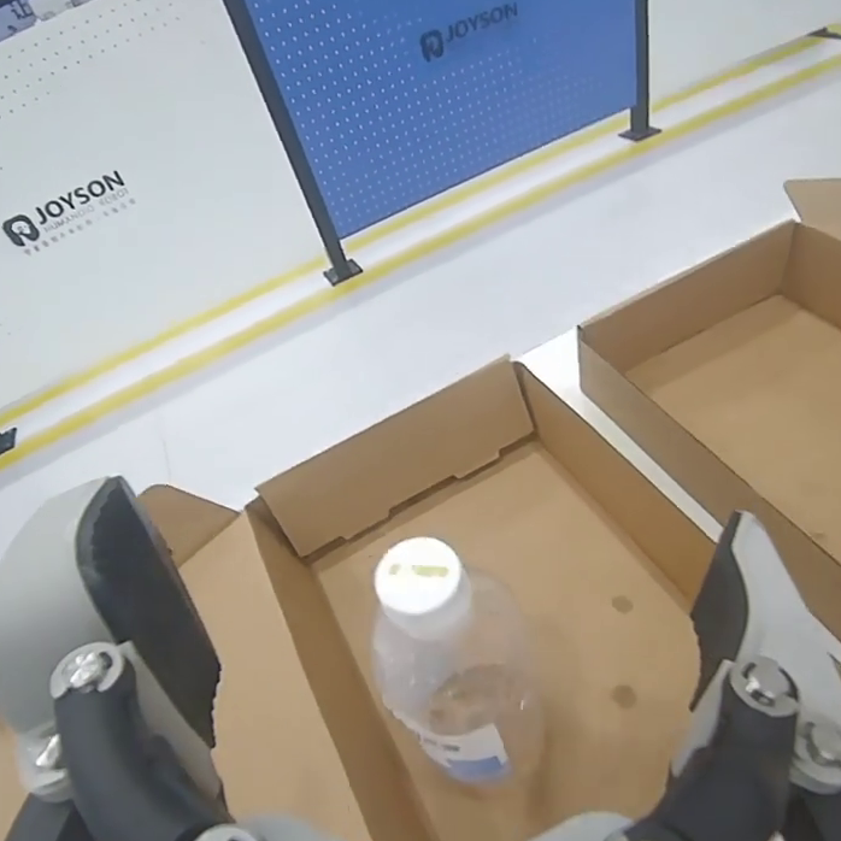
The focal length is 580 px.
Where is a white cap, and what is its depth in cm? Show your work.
Location: (422, 580)
Endpoints: (406, 540), (438, 636)
Apparent size = √((438 - 406)² + (636 - 540)²) = 101 px
Real size ≈ 3.3 cm
Distance from the camera = focal length · real size / apparent size = 580 · 3.3 / 101 = 19.0 cm
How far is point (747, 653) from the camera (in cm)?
8.9
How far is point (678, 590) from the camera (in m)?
0.353
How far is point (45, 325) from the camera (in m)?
2.021
